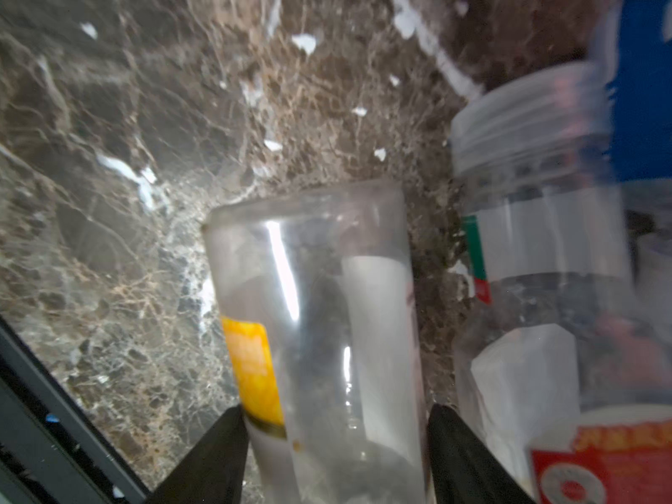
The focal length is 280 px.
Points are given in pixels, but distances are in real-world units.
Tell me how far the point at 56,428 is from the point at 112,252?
3.59 inches

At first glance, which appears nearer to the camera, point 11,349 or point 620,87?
point 620,87

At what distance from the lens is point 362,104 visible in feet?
0.352

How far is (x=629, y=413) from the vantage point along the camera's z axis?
6.4 cm

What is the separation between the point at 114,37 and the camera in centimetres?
10.3

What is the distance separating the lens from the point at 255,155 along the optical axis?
0.361 feet

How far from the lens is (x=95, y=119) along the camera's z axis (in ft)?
0.352

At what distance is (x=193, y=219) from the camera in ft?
0.374

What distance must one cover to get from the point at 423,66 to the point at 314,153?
49 mm

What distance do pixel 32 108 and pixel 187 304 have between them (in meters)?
0.088

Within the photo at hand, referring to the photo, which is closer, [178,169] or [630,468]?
[630,468]

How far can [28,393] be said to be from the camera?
0.128m

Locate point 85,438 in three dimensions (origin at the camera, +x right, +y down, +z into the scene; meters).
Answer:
(-0.118, 0.082, 0.131)

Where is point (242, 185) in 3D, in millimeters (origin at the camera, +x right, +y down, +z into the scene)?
(-37, -24, 112)

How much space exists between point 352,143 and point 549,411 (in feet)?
0.322

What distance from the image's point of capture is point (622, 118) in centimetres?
7.7

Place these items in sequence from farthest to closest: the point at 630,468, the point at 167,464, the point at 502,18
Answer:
the point at 167,464
the point at 502,18
the point at 630,468
